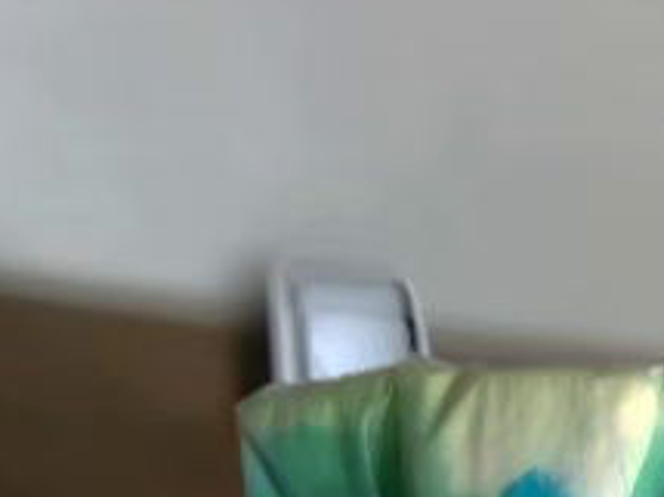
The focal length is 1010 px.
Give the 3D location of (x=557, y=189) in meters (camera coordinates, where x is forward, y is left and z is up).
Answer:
(0.591, -0.135, 0.035)

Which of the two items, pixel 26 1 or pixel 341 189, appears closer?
pixel 26 1

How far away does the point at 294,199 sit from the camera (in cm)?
57.1

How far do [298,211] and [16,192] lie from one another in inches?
5.65

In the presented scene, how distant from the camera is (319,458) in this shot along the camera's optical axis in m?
0.098

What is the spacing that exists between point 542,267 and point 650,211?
3.08 inches

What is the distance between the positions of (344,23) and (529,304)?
262 mm

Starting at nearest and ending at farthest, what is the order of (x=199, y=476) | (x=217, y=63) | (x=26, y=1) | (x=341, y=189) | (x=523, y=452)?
(x=523, y=452) → (x=26, y=1) → (x=217, y=63) → (x=199, y=476) → (x=341, y=189)

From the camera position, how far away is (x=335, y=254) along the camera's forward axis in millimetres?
610

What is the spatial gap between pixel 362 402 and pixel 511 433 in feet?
0.049

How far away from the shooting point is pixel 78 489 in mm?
506

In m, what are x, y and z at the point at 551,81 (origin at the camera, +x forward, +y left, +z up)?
(0.530, -0.117, 0.088)

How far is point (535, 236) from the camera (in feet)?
2.034

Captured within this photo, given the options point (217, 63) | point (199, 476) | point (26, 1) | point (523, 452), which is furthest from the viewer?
point (199, 476)

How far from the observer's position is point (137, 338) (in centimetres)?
57.9

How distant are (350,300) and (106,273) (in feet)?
0.479

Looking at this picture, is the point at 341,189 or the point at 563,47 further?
the point at 341,189

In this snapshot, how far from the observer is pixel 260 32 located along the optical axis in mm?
489

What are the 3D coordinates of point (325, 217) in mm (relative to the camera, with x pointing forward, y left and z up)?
(585, 1, 17)

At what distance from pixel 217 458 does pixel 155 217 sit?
13.4 cm

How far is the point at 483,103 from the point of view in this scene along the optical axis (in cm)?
53.6

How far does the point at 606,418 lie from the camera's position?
0.089m
